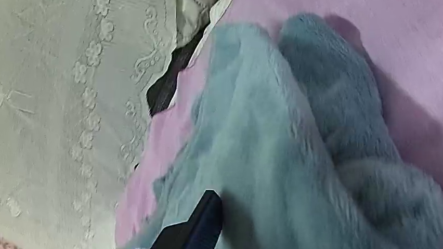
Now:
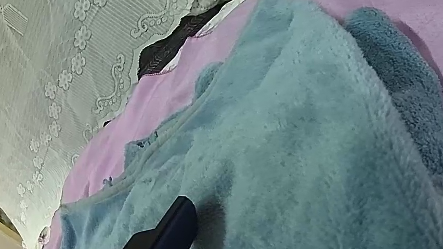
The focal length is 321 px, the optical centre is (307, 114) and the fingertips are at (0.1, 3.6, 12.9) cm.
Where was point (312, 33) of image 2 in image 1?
[252, 57]
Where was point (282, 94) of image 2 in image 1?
[235, 118]
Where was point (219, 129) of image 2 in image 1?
[211, 153]
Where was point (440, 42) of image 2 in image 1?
[367, 23]
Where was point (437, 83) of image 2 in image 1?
[364, 68]
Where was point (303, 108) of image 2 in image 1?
[248, 128]
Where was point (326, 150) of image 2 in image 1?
[263, 158]
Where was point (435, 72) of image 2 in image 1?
[362, 57]
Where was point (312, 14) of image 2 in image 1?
[252, 38]
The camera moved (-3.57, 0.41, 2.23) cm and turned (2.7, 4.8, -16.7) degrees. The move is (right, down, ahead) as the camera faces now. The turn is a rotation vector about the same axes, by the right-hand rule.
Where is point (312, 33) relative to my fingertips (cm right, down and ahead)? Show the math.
Match in image 1: (252, 57)
Lens distortion: small
With the camera's turn undone = (252, 57) rotated by (-2.7, -4.8, 16.7) degrees = (242, 54)
Disparity in x = 242 - 312 = -70 px
Pixels from centre = 242 - 307 = -65 px
Depth = (focal length * move right - pixels from centre * move ahead) / disparity = (321 * (-3.57) - (-65) * 2.23) / (-70) = (-1145.97 - (-144.95)) / (-70) = -1001.02 / (-70) = 14.3 cm
Right of the camera = (x - centre x) * depth / focal length = (312 - 307) * 14.3 / 321 = 0.2 cm
Down from the camera = (y - centre y) * depth / focal length = (33 - 114) * 14.3 / 321 = -3.6 cm
Offset = (right, down, depth) - fingertips = (0.2, -3.6, 14.3) - (0.1, 3.6, 12.9) = (0.1, -7.2, 1.4) cm
Between the fingers? no
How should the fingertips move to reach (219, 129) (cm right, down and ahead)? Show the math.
Match in image 1: (211, 153)
Lens distortion: small
With the camera's turn undone = (211, 153) rotated by (-2.7, -4.8, 16.7) degrees = (171, 135)
Disparity in x = 171 - 219 = -48 px
Pixels from centre = 171 - 307 = -136 px
Depth = (focal length * move right - pixels from centre * move ahead) / disparity = (321 * (-3.57) - (-136) * 2.23) / (-48) = (-1145.97 - (-303.28)) / (-48) = -842.69 / (-48) = 17.6 cm
Right of the camera ~ -5.0 cm
Down from the camera ~ 0.9 cm
Offset = (right, down, depth) - fingertips = (-5.0, 0.9, 17.6) - (0.1, 3.6, 12.9) = (-5.1, -2.7, 4.7) cm
Between the fingers? no
